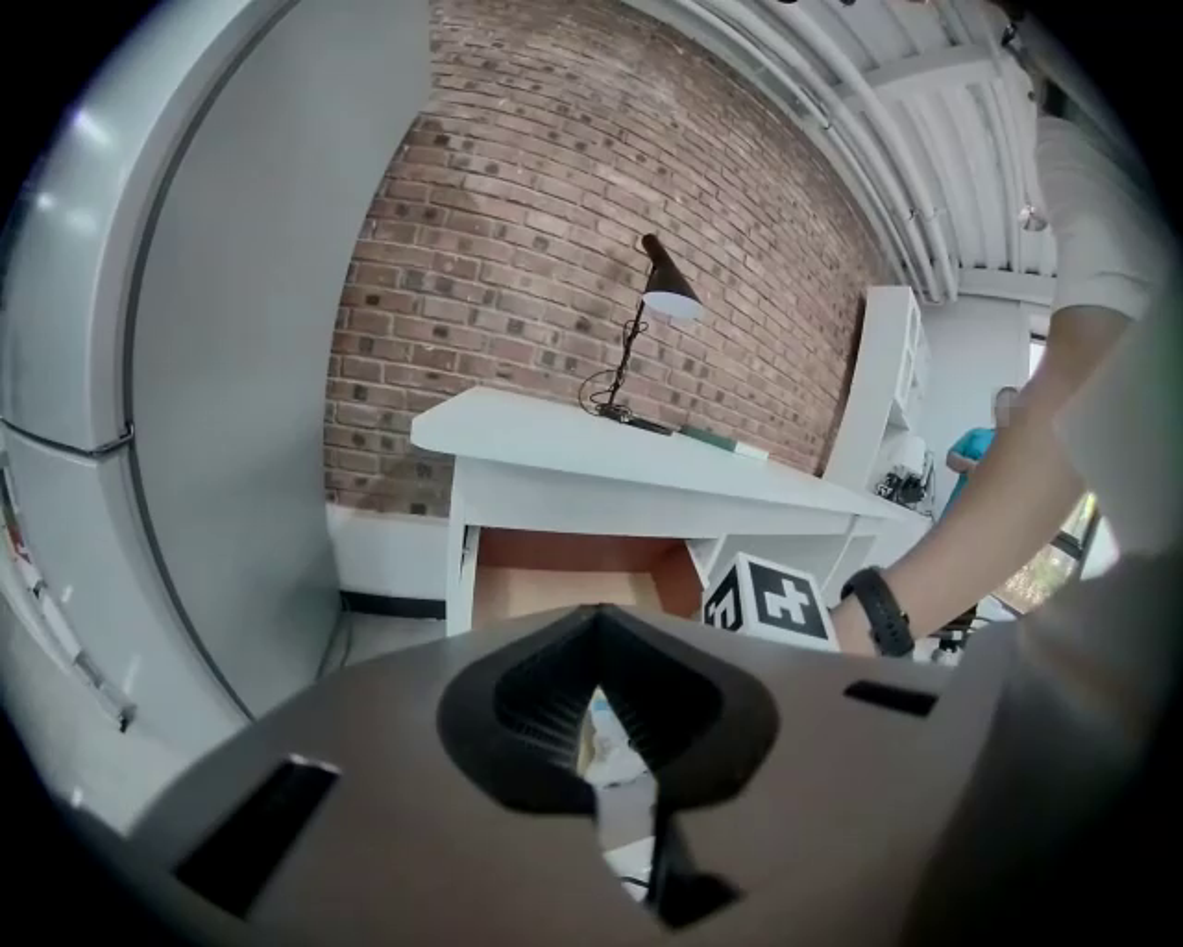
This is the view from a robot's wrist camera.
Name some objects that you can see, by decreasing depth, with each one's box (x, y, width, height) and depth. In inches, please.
black desk lamp: [584, 235, 120, 198], 19.6 in
white desk: [410, 388, 499, 246], 6.8 in

